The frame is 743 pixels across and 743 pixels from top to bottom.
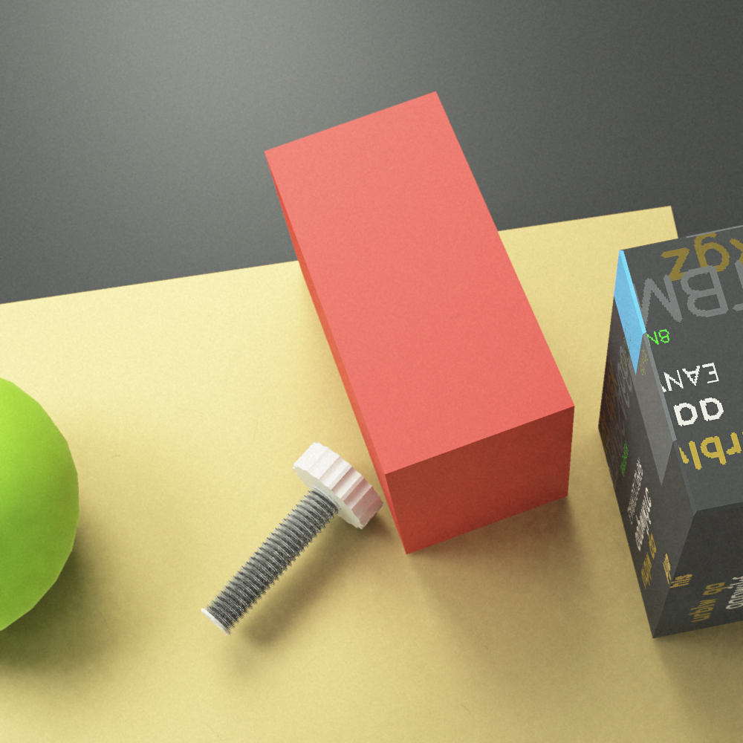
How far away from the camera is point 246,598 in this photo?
1.426 ft

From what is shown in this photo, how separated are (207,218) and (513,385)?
16.2 cm

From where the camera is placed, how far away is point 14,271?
50.8 centimetres

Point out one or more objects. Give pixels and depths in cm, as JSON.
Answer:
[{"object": "block", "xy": [426, 322], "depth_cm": 40.1}]

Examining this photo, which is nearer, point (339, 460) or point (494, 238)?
point (494, 238)

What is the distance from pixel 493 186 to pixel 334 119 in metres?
0.063

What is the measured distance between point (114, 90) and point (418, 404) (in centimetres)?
21.1

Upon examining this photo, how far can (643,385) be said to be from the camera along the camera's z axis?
0.358 m

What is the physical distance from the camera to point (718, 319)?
344mm

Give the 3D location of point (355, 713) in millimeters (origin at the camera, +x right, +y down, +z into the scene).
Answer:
(-5, 102, 435)

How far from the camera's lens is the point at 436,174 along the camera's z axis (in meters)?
0.419

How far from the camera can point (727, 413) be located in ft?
1.096

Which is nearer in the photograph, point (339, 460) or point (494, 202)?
point (339, 460)

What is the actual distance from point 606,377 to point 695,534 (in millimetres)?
88

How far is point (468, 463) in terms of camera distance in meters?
0.398

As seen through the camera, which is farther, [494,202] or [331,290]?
[494,202]

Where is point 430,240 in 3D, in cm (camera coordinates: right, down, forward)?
(1.7, -3.7, 41.1)

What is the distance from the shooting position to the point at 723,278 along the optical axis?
0.348 metres
